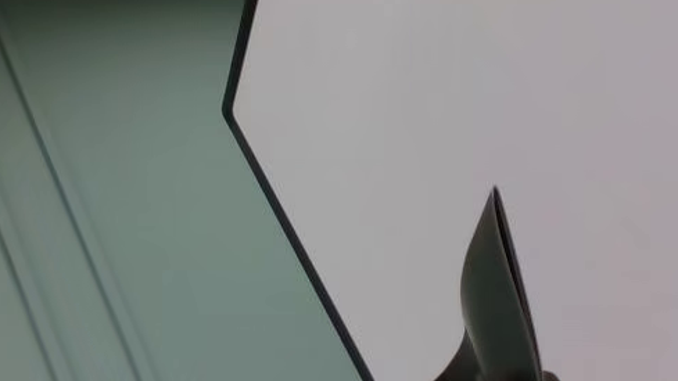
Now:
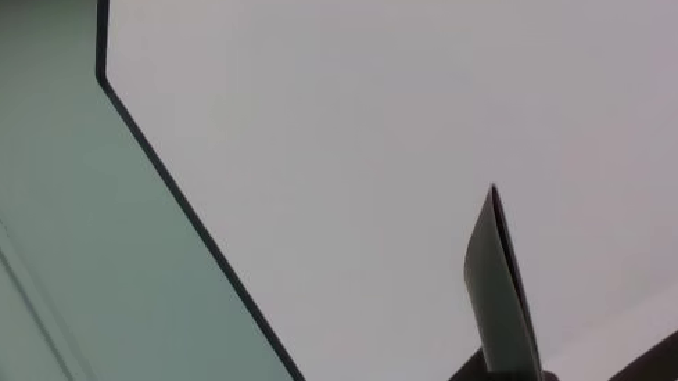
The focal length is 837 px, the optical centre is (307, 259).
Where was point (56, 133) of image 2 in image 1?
[153, 149]
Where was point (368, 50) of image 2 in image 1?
[524, 121]
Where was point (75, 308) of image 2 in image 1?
[155, 321]
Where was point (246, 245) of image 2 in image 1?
[356, 291]
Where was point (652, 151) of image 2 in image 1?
out of view
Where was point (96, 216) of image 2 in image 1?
[183, 234]
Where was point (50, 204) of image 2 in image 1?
[141, 217]
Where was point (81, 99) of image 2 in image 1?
[180, 118]
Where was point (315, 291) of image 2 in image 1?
[426, 346]
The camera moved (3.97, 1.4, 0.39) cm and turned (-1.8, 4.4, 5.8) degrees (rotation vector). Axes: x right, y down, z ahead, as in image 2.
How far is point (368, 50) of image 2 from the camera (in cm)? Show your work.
Same point in image 1: (524, 121)
Lens distortion: small
With the camera's turn undone = (524, 121) rotated by (1.8, -4.4, -5.8) degrees = (442, 78)
Parallax in x = 442 − 368 = 74 px
Pixels from centre = 442 − 307 = 135 px
Depth = (focal length × move right − pixels from centre × move ahead) / parallax = (837 × 3.97 − 135 × 0.39) / 74 = (3322.89 − 52.65) / 74 = 3270.24 / 74 = 44.2 cm
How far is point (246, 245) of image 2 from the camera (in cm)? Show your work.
Same point in image 1: (356, 291)
Lens distortion: small
With the camera's turn undone = (356, 291) rotated by (1.8, -4.4, -5.8) degrees = (293, 263)
Parallax in x = 293 − 246 = 47 px
Pixels from centre = 293 − 307 = -14 px
Depth = (focal length × move right − pixels from centre × move ahead) / parallax = (837 × 3.97 − (-14) × 0.39) / 47 = (3322.89 − (-5.46)) / 47 = 3328.35 / 47 = 70.8 cm
